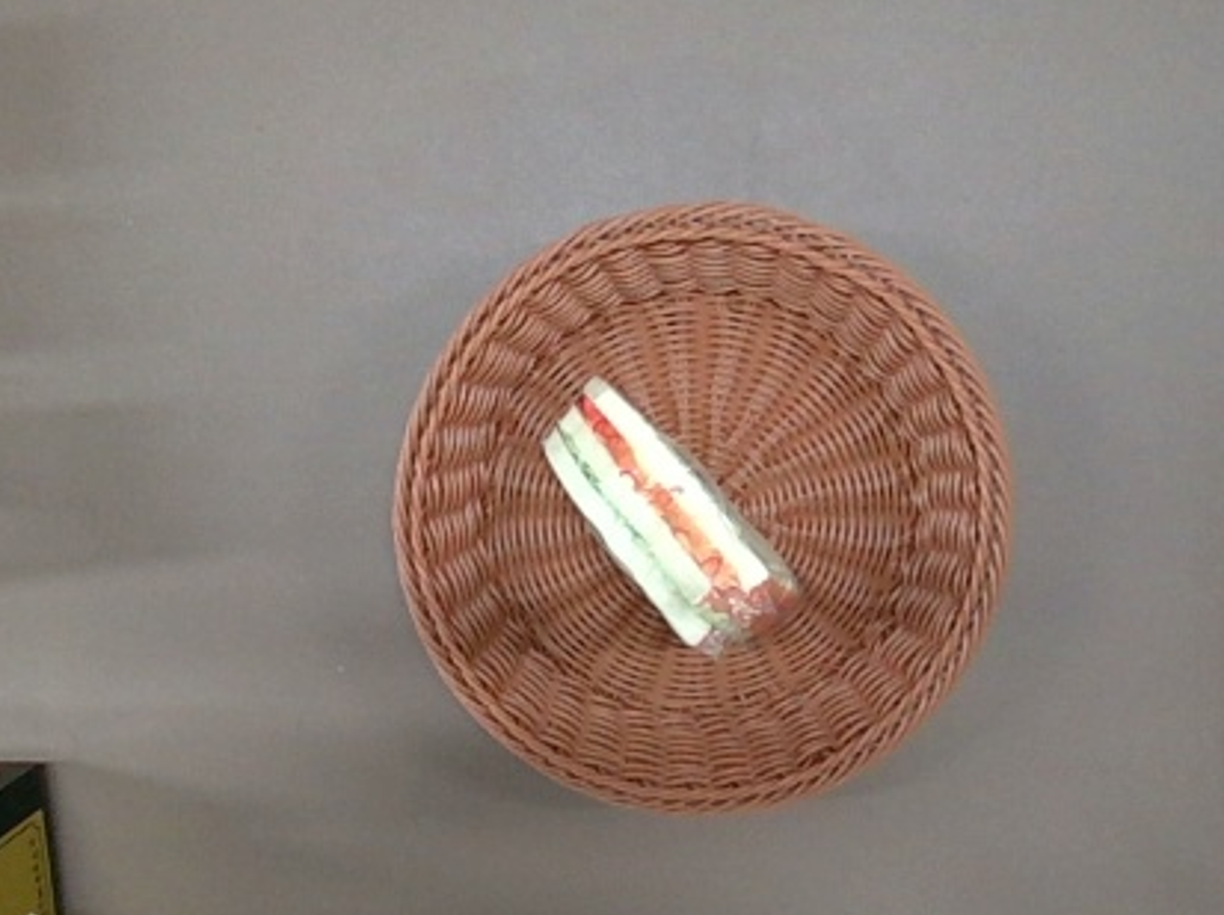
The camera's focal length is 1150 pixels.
Width across the round reddish-brown woven wicker basket at (546,649), please. Report lengths in cm. Tell me briefly. Answer: That'd be about 29.1 centimeters.
i need the depth for the round reddish-brown woven wicker basket at (546,649)
Report lengths in cm. Tell me briefly. Answer: Looks like 60.4 centimeters.
